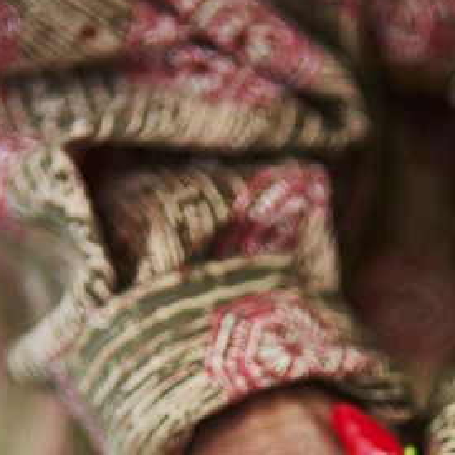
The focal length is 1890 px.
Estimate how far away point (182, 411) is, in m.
0.541
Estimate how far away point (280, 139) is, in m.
0.593
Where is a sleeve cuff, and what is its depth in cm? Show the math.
Pixel: (204, 371)
Endpoints: (78, 417), (349, 318)
Span in the image = √((349 − 78)² + (417 − 318)²) = 289 px
True span ≈ 8.4 cm
Distance from the camera = focal length × true span ÷ span in the image = 1890 × 8.4 ÷ 289 = 54.9 cm
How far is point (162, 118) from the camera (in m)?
0.575
